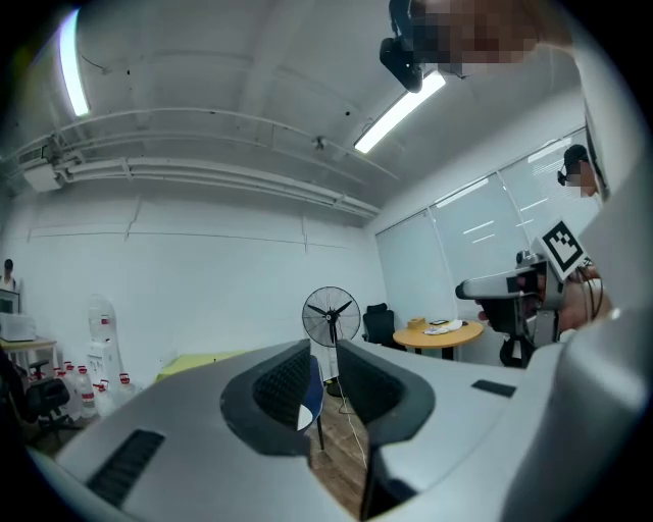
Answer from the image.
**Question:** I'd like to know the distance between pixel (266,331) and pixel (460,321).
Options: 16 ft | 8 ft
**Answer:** 8 ft

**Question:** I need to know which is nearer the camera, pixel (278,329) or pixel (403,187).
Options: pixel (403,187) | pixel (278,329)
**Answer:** pixel (278,329)

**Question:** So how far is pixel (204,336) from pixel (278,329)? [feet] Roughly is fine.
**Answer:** 3 ft

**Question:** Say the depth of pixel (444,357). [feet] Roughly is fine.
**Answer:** 4 ft

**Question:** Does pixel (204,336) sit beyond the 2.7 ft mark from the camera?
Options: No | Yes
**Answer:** Yes

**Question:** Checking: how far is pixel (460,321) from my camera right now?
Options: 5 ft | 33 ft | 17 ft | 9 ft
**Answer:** 5 ft

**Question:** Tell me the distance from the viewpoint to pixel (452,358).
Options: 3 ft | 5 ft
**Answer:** 5 ft

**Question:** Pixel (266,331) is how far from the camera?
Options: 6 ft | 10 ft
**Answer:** 6 ft

